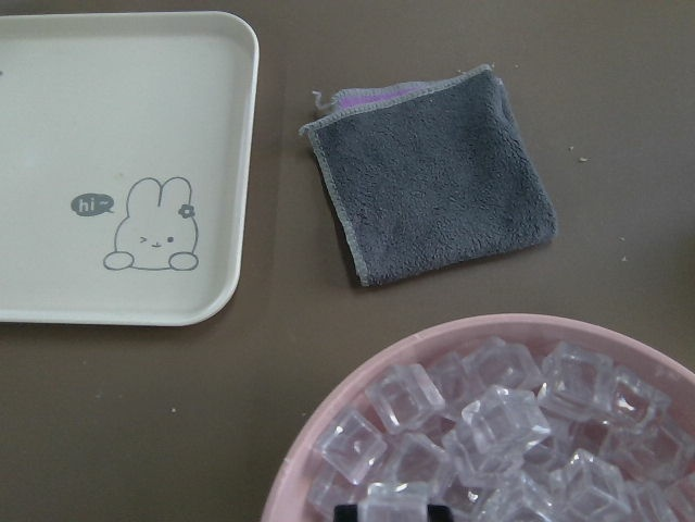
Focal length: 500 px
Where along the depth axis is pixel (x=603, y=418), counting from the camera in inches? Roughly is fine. 8
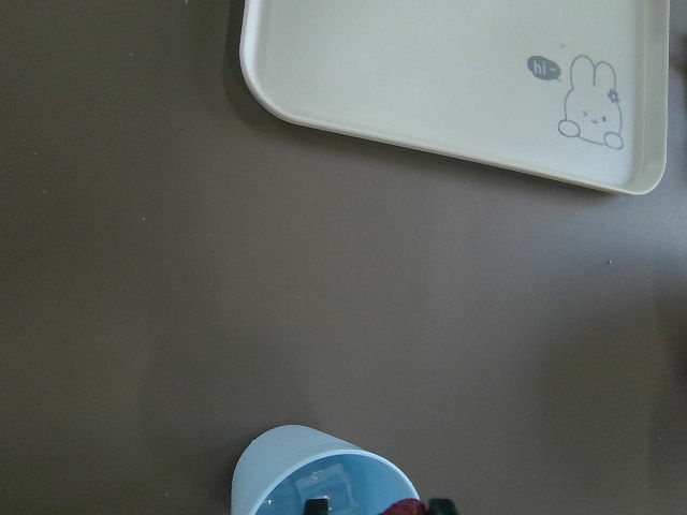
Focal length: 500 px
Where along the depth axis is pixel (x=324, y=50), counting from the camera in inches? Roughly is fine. 11
